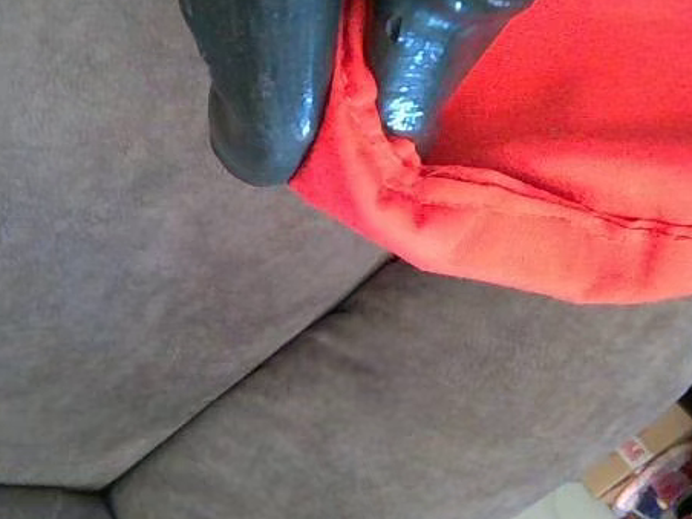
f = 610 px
**Question:** Estimate how far from the lens the spot at pixel (551, 464) is. Answer in a sentence.
**Answer:** It's roughly 50.4 centimetres from the lens.

**Question:** i need the depth for the spot at pixel (490, 163)
Tell me briefly.
**Answer:** 9.5 centimetres from the camera.

**Question:** Give the depth of the spot at pixel (63, 450) relative to the camera. Answer in a sentence.
**Answer:** That's 48.3 centimetres.

**Question:** How much distance separates the camera from the spot at pixel (212, 397)? Tell me briefly.
**Answer:** Somewhere near 51.3 centimetres.

**Question:** Judging from the image, how far is the spot at pixel (63, 450) from the spot at pixel (389, 127)? Answer in a sentence.
**Answer:** I get 50.2 centimetres.

